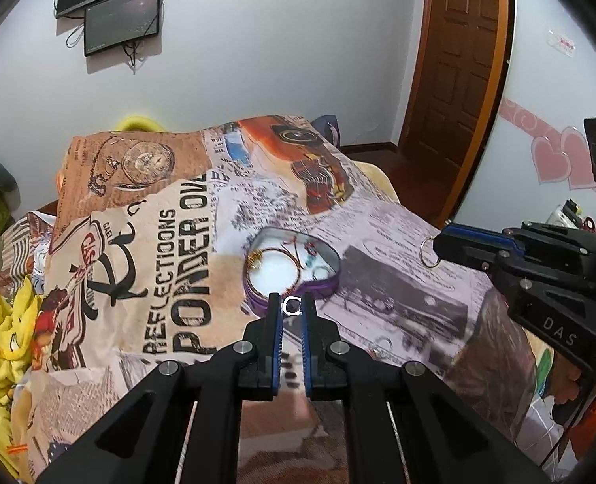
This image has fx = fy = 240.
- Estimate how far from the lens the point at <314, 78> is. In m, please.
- 1.310 meters
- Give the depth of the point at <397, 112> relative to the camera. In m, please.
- 1.837 meters
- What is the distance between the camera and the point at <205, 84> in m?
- 1.034 meters
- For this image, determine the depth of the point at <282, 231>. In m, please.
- 0.275 meters
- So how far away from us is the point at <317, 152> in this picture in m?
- 0.598 meters
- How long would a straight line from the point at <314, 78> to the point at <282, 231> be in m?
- 1.470 meters
